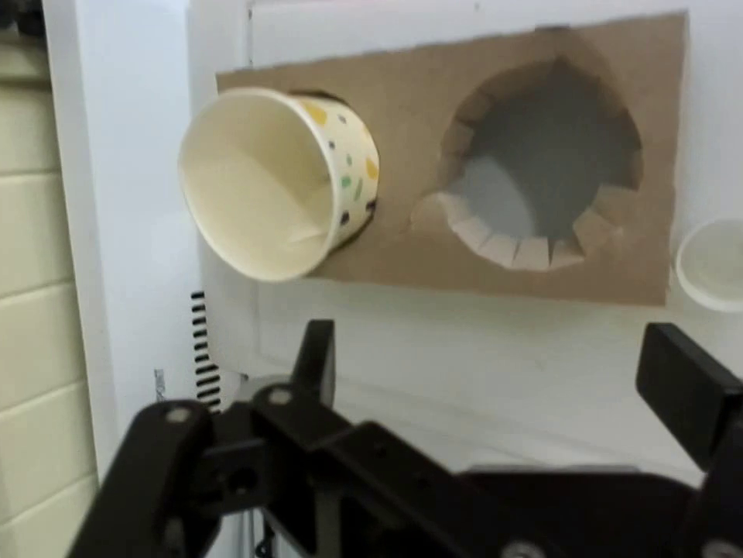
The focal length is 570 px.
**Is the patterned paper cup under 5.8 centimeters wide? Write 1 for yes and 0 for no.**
0

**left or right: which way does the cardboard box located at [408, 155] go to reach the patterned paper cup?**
Left

